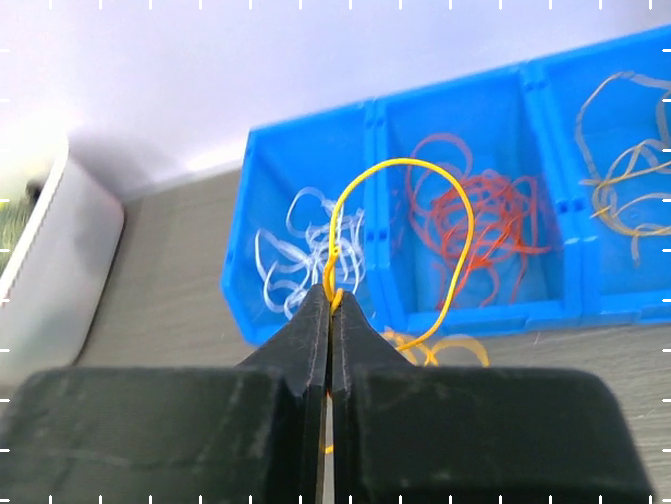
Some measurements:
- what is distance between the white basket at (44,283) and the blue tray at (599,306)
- The Euclidean distance from the white basket at (44,283) to the blue tray at (599,306) measures 57.8 centimetres.
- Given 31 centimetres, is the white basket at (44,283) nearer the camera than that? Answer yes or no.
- No
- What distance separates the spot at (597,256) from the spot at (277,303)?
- Measured point to point, the spot at (597,256) and the spot at (277,303) are 30.6 centimetres apart.
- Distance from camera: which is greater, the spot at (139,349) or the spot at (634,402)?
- In this photo, of the spot at (139,349) and the spot at (634,402), the more distant one is the spot at (139,349).
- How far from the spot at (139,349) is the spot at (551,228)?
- The distance from the spot at (551,228) to the spot at (139,349) is 48.6 centimetres.
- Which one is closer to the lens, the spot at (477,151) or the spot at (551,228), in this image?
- Between the spot at (477,151) and the spot at (551,228), the one that comes first in depth is the spot at (551,228).
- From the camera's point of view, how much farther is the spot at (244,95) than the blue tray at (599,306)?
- The spot at (244,95) is farther from the camera than the blue tray at (599,306) by 25.3 centimetres.
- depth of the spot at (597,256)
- The distance between the camera and the spot at (597,256) comes out to 30.5 centimetres.
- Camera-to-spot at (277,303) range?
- The distance between the camera and the spot at (277,303) comes out to 46.8 centimetres.
